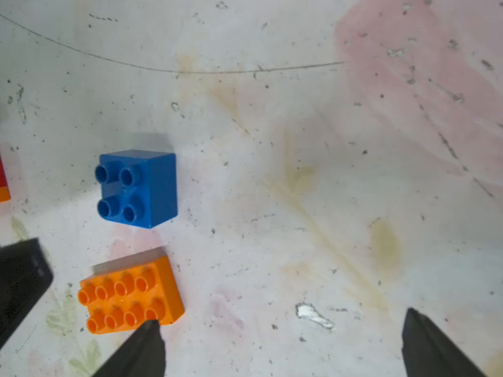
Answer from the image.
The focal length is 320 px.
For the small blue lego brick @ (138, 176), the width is 1.4 inches.
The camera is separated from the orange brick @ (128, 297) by 7.0 inches.
